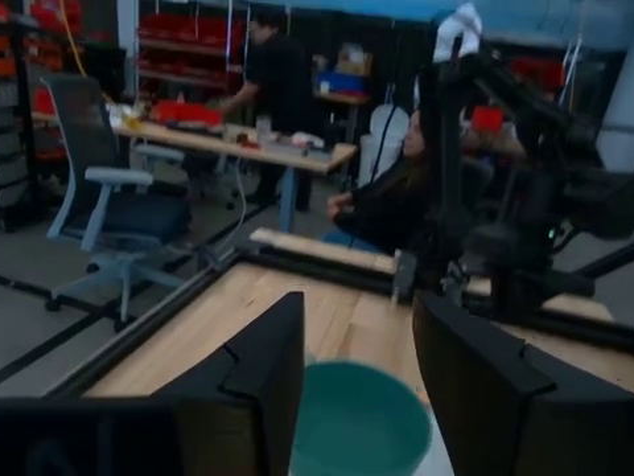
please estimate depth for pixel (40, 135)
(in centimeters) Number only.
Answer: 324.3
I need the actual distance from pixel (526, 232) to pixel (315, 388), not the on-screen one. (in centimeters) Number only.
Answer: 33.2
Tell me how far into the scene pixel (451, 250) sits, measured from the camera. (in centimeters) Number only.
Answer: 72.8
Given pixel (202, 237) and pixel (526, 232), return the one farther from the camera.
Answer: pixel (202, 237)
If I drew a straight line from pixel (202, 237) to pixel (600, 49), how long would it be? (in centimeters) Number only.
Answer: 485.5
Camera-to-pixel (315, 388) range? (in centimeters) Number only.
Answer: 45.9
